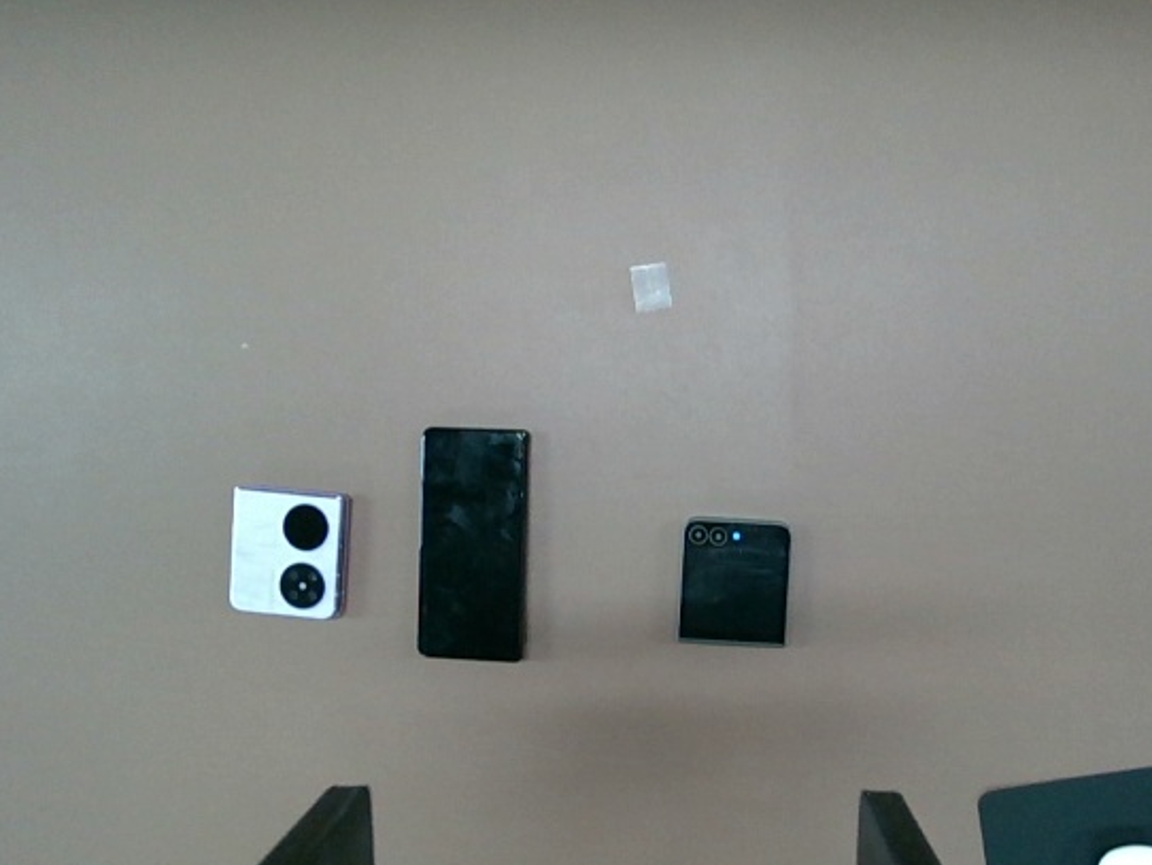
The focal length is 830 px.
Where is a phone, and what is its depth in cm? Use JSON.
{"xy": [477, 468], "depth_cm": 55.0}
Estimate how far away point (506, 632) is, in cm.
55.5
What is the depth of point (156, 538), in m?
0.572
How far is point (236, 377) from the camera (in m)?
0.560
